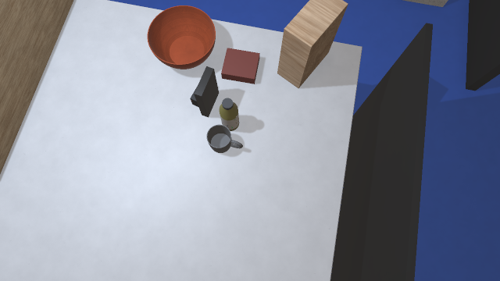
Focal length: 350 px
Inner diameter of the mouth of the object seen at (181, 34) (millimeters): 205 mm
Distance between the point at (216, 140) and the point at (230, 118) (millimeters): 122 mm
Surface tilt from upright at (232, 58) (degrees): 90 deg
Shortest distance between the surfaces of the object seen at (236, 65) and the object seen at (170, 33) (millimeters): 44 mm
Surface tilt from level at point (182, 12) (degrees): 76 deg
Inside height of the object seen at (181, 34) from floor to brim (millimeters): 96 mm
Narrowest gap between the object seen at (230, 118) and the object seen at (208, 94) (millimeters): 45 mm
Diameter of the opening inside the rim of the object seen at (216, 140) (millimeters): 67 mm
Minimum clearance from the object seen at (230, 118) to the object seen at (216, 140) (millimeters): 10 mm
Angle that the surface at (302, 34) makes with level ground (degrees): 1 deg
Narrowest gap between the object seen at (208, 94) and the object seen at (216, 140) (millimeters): 58 mm
